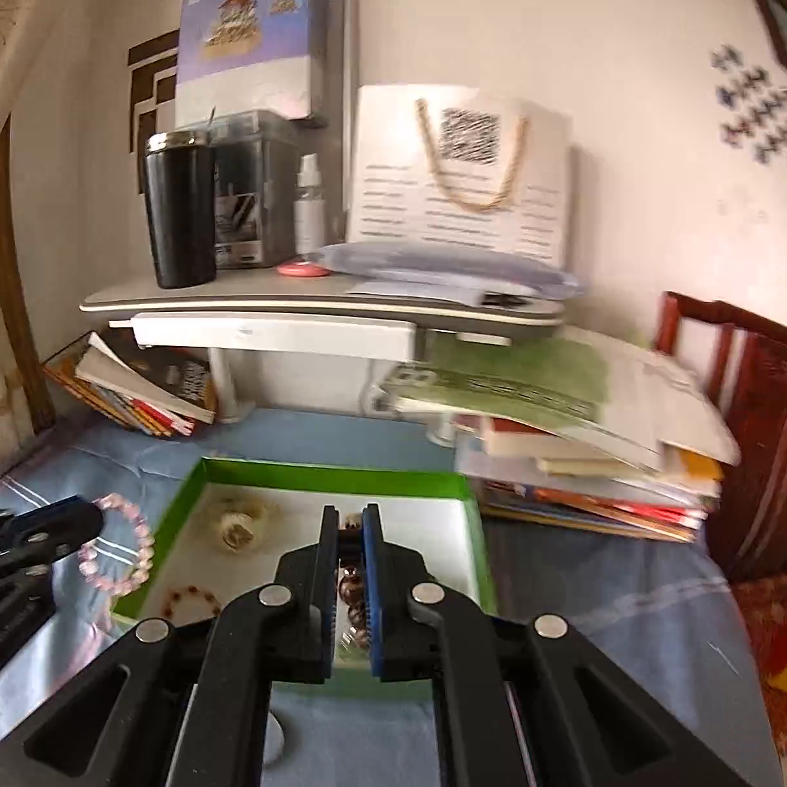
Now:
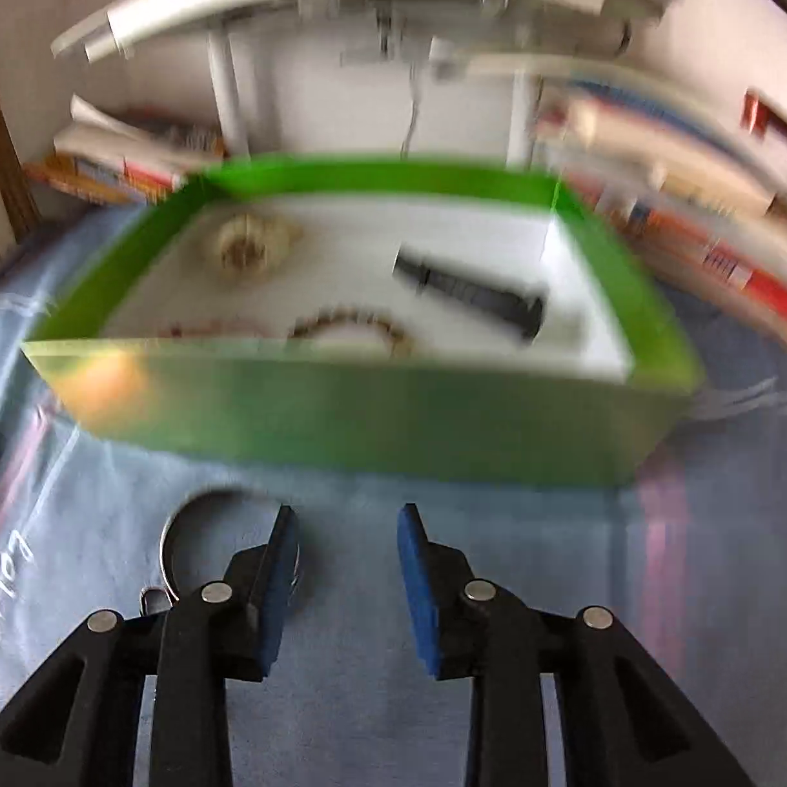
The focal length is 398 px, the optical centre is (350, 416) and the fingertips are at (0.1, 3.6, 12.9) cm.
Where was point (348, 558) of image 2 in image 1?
[310, 739]
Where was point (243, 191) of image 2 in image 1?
[235, 479]
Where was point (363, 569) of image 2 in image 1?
[321, 743]
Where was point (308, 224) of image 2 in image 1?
[283, 505]
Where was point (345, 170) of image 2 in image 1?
[309, 475]
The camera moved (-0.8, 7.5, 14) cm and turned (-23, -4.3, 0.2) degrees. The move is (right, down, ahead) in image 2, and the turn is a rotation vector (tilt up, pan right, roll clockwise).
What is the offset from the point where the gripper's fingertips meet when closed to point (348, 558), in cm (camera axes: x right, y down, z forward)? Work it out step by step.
Same point in image 1: (310, 739)
Lens distortion: too large to triangulate
Depth ≈ 15.2 cm
Right of the camera ≈ -0.1 cm
Down from the camera ≈ 5.7 cm
Offset = (right, down, depth) - fingertips = (-0.1, 5.7, 15.2) - (0.1, 3.6, 12.9) = (-0.2, 2.1, 2.3) cm
Would closing now pinch that exact spot? no
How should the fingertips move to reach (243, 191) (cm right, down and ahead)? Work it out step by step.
Same point in image 1: (235, 479)
Lens distortion: too large to triangulate
Depth ≈ 26.4 cm
Right of the camera ≈ -8.3 cm
Down from the camera ≈ -17.4 cm
Offset = (right, down, depth) - fingertips = (-8.3, -17.4, 26.4) - (0.1, 3.6, 12.9) = (-8.4, -21.0, 13.5) cm
Would closing now pinch that exact spot? no
